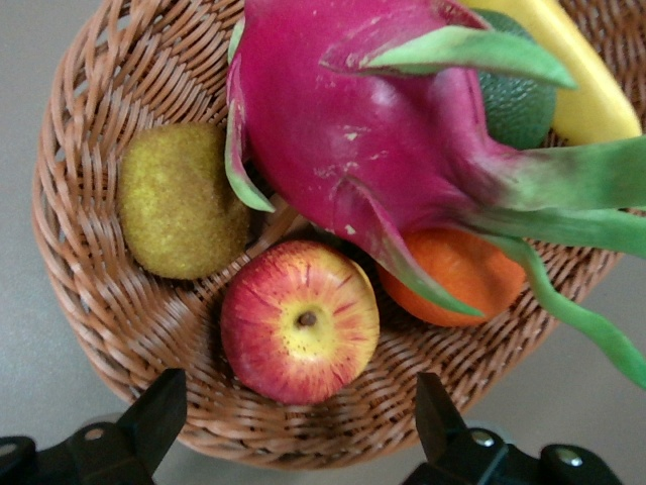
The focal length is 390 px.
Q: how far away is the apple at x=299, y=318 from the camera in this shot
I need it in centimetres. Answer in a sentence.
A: The distance between the lens and the apple at x=299, y=318 is 16.1 cm.
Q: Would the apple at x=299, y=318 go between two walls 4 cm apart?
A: No
